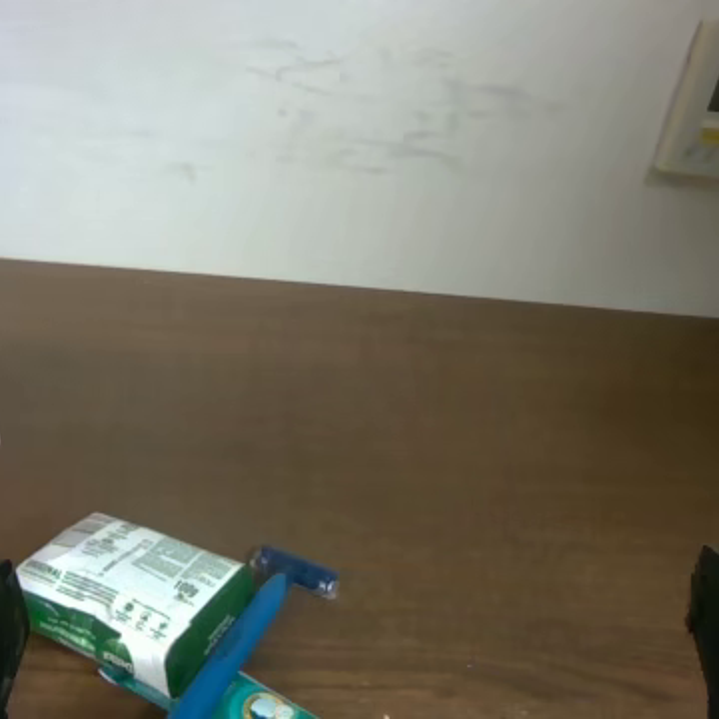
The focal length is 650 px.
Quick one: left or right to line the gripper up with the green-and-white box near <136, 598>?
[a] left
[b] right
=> [a]
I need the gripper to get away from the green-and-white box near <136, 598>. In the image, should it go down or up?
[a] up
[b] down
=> [a]
